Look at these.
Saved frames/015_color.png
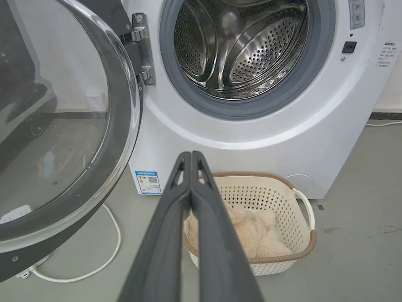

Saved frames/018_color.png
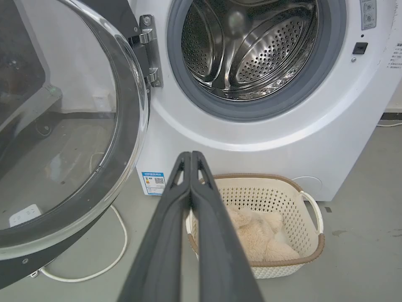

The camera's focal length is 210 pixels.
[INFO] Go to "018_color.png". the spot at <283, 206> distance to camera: 0.607m.
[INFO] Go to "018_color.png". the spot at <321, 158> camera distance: 0.539m.
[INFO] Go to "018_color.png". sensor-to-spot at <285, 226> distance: 0.607m.
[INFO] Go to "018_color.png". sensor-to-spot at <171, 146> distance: 0.548m.
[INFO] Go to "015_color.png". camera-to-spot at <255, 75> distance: 0.774m.
